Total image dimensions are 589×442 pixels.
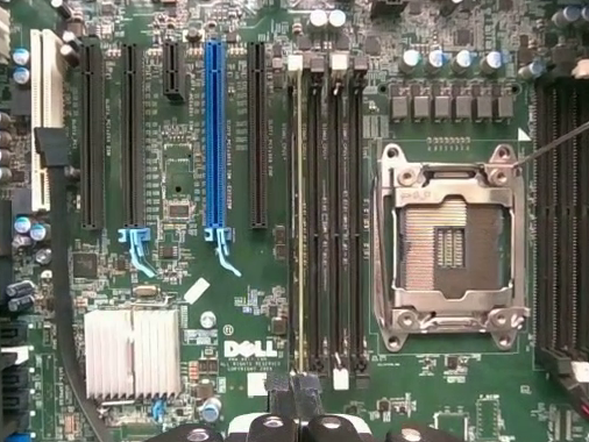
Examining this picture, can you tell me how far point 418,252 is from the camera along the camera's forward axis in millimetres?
230

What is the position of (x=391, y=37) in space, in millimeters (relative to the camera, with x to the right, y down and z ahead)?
(48, -92, 234)

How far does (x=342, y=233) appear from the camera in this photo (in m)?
0.228

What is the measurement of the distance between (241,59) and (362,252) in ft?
0.372

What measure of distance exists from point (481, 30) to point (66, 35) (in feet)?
0.667

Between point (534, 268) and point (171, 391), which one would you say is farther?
point (534, 268)

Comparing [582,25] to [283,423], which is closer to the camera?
[283,423]

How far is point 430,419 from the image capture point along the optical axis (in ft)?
0.760

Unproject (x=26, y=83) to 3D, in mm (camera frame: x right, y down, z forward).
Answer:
(-131, -67, 217)

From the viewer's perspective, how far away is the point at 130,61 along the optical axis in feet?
0.723

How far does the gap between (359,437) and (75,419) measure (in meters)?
0.181

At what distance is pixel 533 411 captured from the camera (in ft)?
0.771

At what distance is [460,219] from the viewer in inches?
9.09

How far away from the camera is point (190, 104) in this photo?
228 millimetres

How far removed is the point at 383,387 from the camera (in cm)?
23.0

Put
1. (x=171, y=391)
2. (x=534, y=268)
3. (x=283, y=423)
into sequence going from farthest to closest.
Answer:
(x=534, y=268), (x=171, y=391), (x=283, y=423)

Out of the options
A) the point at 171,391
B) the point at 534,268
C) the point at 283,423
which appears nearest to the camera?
the point at 283,423

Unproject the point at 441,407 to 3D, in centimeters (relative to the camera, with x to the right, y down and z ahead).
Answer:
(7.4, 9.5, 23.2)

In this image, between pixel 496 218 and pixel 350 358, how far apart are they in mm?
100

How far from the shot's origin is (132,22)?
8.92 inches

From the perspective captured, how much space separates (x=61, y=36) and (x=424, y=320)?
0.229 meters

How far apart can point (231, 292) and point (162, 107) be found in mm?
98
